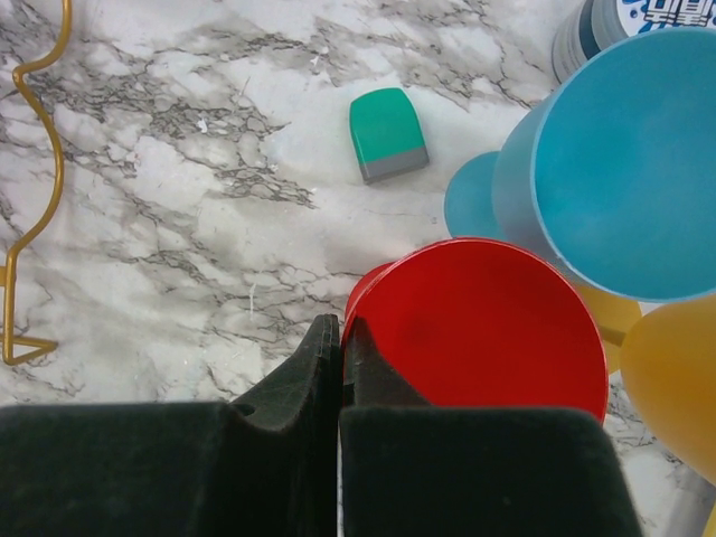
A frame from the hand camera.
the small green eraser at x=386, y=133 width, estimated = 1.7 inches.
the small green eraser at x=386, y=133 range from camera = 10.7 inches.
